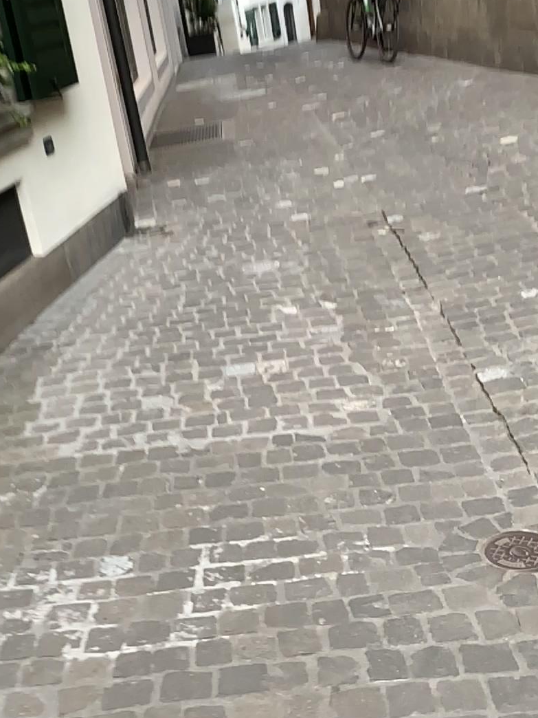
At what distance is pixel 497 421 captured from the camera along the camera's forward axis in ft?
10.8

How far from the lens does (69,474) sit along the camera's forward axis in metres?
3.29

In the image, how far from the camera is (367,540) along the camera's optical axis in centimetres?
276

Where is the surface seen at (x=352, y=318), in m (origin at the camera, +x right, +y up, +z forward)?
(0.33, 0.16, 4.34)

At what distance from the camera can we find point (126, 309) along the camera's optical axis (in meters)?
4.80

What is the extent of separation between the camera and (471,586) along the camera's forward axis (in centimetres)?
252

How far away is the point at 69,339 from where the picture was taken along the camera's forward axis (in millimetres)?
4500

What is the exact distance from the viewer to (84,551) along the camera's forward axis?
112 inches

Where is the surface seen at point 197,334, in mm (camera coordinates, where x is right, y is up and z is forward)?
(-286, 98, 4362)

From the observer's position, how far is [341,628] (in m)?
2.41

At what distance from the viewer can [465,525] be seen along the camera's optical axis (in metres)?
2.77

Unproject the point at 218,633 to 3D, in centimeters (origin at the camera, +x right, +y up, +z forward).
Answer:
(-11, -62, 244)
